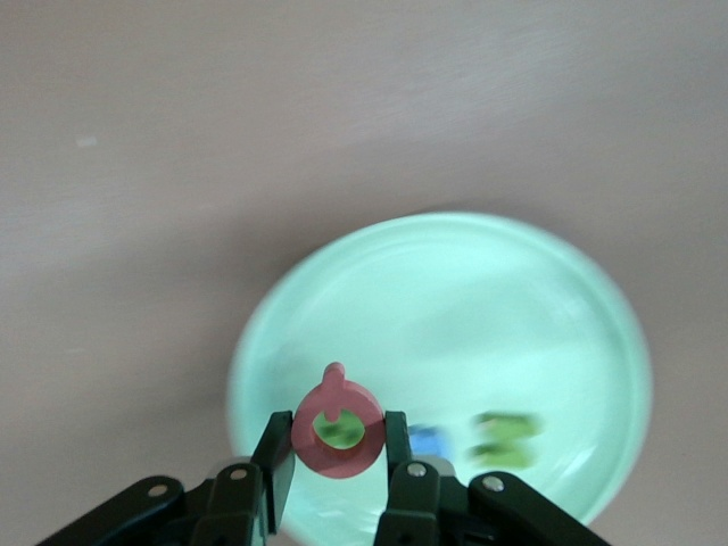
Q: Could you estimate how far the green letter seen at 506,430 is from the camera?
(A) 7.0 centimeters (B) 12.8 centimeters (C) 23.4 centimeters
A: (C) 23.4 centimeters
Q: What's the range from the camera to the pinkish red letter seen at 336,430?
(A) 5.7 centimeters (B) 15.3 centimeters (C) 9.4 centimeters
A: (B) 15.3 centimeters
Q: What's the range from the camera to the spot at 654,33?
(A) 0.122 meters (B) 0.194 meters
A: (B) 0.194 meters
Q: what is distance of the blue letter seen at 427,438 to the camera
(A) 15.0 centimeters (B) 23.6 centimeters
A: (B) 23.6 centimeters
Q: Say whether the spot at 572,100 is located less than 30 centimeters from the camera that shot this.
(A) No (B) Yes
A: (B) Yes
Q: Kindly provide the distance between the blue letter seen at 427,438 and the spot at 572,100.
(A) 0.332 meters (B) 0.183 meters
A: (B) 0.183 meters
